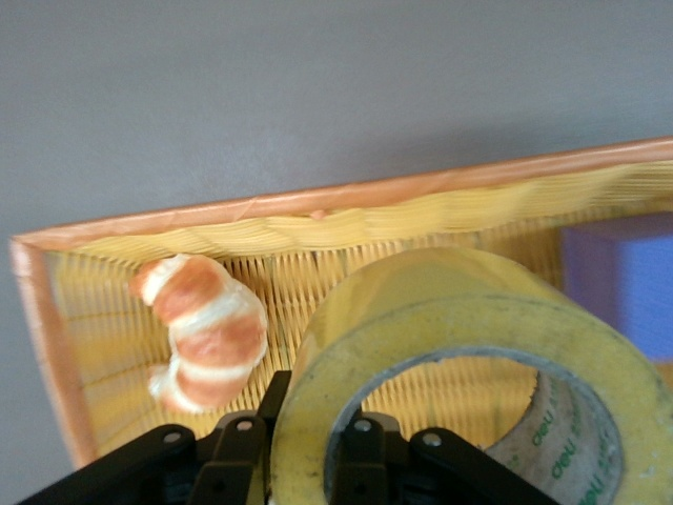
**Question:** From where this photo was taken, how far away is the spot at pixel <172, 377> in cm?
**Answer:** ~24.5 centimetres

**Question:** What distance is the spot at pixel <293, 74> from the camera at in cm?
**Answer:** ~24.6 centimetres

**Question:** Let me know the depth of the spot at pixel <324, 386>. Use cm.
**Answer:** ~10.7 centimetres

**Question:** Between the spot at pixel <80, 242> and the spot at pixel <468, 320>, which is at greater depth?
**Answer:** The spot at pixel <80, 242>

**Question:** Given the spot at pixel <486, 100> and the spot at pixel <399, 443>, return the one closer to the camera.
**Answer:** The spot at pixel <399, 443>

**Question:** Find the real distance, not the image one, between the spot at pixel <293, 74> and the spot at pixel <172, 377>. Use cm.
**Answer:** ~19.7 centimetres

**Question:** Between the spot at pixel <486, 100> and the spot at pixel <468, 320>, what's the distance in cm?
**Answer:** ~18.8 centimetres

